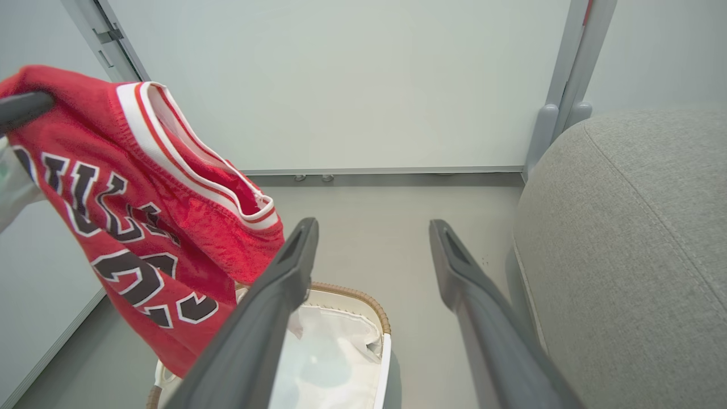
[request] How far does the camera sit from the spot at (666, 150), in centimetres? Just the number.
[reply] 26.4
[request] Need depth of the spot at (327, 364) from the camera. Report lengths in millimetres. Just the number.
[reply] 440
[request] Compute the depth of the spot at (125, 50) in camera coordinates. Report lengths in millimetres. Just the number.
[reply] 648
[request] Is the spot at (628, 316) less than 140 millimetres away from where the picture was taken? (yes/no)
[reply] no
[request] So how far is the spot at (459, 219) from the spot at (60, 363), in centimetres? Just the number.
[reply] 94.6
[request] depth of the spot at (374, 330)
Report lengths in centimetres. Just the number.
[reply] 40.7
